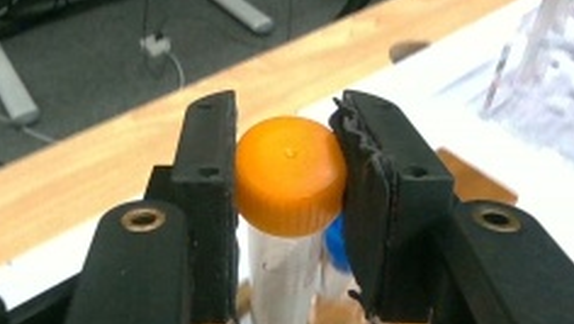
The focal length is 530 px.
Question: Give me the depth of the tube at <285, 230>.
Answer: I'd estimate 8.7 cm.

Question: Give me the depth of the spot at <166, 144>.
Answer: I'd estimate 37.0 cm.

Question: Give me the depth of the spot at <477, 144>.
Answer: I'd estimate 35.2 cm.

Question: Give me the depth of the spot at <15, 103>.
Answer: I'd estimate 128.4 cm.

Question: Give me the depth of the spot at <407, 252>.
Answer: I'd estimate 7.9 cm.

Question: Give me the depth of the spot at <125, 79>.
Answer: I'd estimate 142.0 cm.

